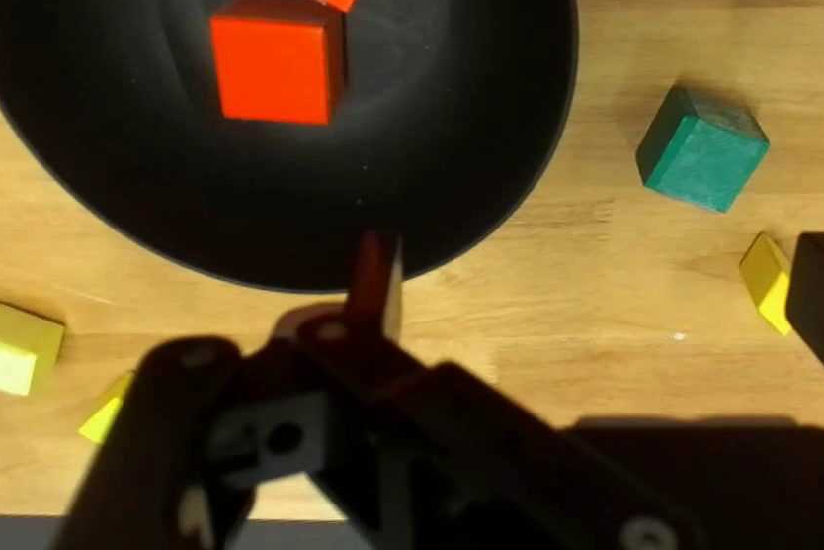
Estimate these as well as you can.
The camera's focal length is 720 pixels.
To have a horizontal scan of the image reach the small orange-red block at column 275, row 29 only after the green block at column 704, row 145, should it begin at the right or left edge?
right
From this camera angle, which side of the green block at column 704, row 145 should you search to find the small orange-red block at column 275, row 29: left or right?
left
